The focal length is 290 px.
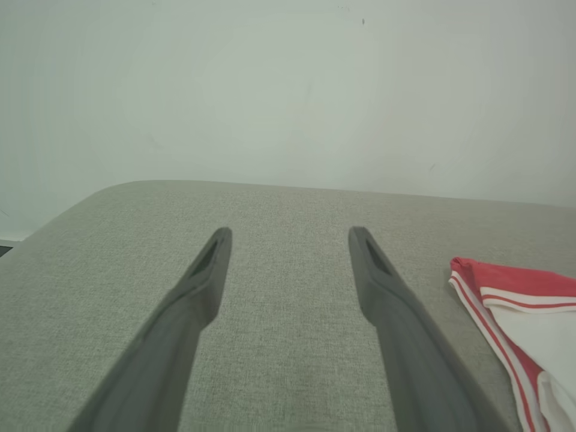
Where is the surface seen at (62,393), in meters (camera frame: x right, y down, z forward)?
(-0.143, 0.113, 0.173)

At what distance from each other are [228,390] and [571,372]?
235 mm

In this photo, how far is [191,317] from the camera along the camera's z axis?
2.97 inches

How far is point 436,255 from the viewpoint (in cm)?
30.2

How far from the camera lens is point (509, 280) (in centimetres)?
24.1

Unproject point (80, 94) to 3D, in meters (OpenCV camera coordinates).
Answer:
(-0.422, -0.248, 0.589)

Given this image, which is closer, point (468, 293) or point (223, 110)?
point (468, 293)

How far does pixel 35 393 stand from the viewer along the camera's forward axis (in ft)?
0.563

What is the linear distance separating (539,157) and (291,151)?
507mm

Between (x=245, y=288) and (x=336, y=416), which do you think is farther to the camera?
(x=245, y=288)

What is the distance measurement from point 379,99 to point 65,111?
2.117 feet

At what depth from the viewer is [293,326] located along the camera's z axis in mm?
222

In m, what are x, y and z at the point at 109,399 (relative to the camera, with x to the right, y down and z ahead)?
(-0.033, 0.034, 0.051)

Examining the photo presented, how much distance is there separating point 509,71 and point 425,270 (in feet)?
1.570

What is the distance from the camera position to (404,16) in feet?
1.631

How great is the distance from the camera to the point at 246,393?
7.09 inches

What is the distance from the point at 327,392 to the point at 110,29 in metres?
0.676

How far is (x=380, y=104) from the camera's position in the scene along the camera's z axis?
0.564 metres

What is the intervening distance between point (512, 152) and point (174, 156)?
0.703 meters

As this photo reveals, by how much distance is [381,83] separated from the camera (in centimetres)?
54.7

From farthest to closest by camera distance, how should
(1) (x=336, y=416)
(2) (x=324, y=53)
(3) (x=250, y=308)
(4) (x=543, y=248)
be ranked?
1. (2) (x=324, y=53)
2. (4) (x=543, y=248)
3. (3) (x=250, y=308)
4. (1) (x=336, y=416)

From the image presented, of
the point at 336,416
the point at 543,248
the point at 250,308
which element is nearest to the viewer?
the point at 336,416
